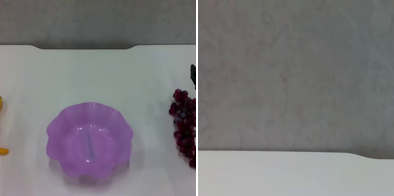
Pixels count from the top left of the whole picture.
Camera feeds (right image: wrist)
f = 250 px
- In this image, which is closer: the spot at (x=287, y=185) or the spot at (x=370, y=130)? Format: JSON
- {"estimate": "spot at (x=287, y=185)"}
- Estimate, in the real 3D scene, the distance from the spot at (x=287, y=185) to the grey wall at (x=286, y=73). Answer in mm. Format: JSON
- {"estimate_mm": 206}
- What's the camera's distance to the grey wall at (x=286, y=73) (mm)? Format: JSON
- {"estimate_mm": 485}
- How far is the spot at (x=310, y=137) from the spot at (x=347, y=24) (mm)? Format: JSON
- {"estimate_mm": 232}
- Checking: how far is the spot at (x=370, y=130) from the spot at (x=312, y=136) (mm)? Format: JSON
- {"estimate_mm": 116}
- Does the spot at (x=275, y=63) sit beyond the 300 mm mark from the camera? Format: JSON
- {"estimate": true}
